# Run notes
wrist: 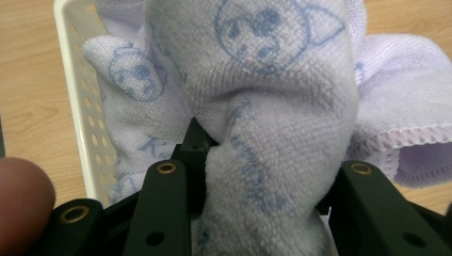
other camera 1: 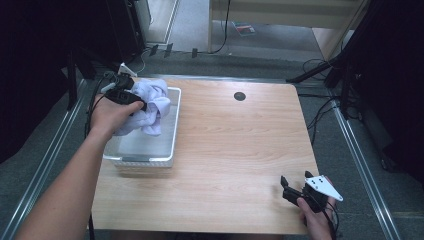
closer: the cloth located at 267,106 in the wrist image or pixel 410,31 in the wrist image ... The cloth located at 267,106 in the wrist image.
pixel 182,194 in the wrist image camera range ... 6.2 centimeters.
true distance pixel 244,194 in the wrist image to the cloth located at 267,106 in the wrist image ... 2.6 centimeters.
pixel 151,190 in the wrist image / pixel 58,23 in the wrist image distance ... 17.9 centimeters.
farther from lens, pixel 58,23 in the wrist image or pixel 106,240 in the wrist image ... Pixel 58,23 in the wrist image.
